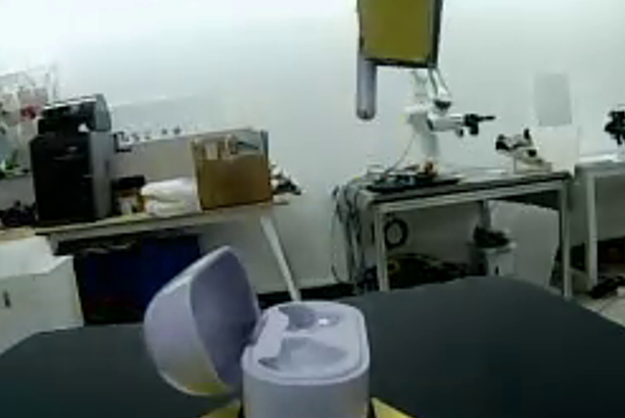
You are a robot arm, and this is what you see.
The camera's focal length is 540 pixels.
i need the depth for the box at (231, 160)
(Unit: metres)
Roughly 2.456 m from the viewpoint.
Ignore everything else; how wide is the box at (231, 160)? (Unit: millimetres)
Around 331 mm across.
